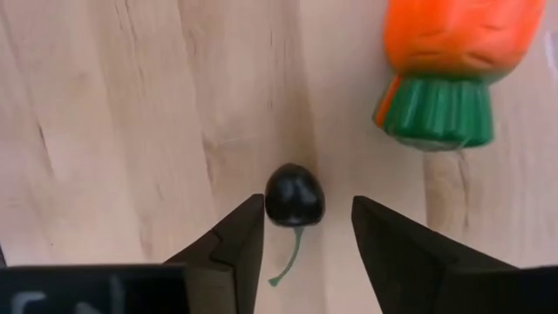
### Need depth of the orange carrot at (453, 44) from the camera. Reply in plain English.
Approximately 7.6 cm.

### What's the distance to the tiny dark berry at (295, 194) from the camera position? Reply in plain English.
Around 11.4 cm.

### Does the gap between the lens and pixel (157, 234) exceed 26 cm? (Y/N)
N

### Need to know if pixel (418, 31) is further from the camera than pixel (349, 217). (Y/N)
N

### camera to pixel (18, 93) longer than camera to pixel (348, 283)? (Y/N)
Y

